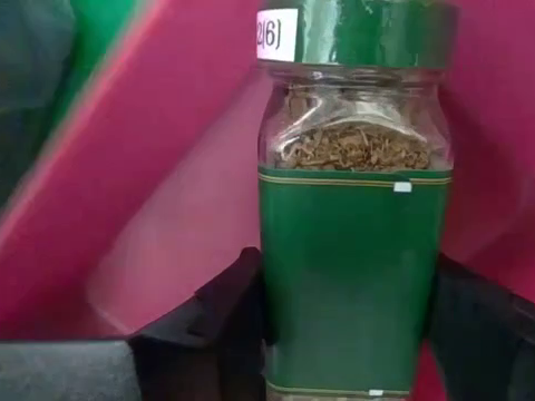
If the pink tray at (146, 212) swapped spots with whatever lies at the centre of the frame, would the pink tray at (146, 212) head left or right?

right

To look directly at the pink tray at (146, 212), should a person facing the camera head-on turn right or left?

right

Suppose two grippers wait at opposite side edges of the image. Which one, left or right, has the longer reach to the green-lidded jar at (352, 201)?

left

